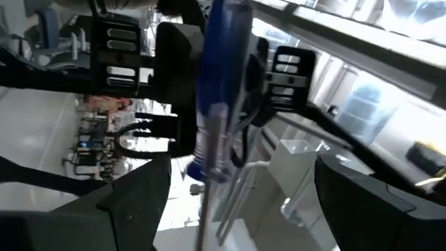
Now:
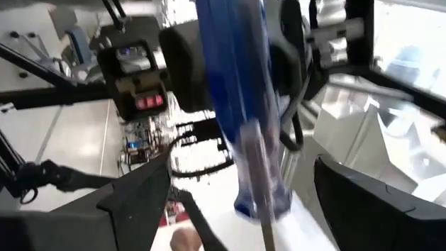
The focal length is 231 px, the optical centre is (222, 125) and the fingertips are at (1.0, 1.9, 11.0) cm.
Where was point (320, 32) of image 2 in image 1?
[277, 73]
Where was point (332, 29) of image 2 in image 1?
[285, 74]
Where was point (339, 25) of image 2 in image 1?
[290, 74]
